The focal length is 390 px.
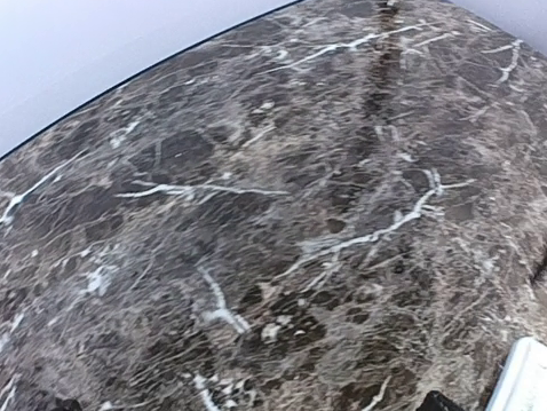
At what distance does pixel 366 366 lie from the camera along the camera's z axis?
275 millimetres

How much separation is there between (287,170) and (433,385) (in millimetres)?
236

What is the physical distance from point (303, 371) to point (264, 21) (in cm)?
48.9

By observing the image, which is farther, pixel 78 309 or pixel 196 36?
pixel 196 36

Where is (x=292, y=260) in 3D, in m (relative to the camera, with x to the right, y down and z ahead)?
(0.016, 0.046, 0.329)

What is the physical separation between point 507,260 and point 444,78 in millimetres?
261

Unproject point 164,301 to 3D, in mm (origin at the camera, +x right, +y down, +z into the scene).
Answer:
(-90, 80, 310)

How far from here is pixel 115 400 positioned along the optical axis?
262 mm

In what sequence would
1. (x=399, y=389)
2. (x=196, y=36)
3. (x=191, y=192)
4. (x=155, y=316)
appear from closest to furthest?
1. (x=399, y=389)
2. (x=155, y=316)
3. (x=191, y=192)
4. (x=196, y=36)

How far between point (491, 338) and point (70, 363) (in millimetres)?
351

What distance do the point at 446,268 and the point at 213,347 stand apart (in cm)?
20.7

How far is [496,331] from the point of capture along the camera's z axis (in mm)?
282

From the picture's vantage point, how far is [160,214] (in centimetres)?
35.9

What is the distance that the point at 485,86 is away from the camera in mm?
457

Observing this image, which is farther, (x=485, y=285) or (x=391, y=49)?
(x=391, y=49)

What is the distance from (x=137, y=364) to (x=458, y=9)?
70.8 cm

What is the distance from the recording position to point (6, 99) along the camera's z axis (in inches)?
15.68

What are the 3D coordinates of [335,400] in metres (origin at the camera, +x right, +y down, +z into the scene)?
(0.048, 0.141, 0.261)

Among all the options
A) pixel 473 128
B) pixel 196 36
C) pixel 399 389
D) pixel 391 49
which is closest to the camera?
pixel 399 389

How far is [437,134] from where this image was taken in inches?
16.03

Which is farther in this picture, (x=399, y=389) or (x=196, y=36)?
(x=196, y=36)

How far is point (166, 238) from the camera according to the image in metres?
0.344

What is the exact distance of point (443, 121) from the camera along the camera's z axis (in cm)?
41.8
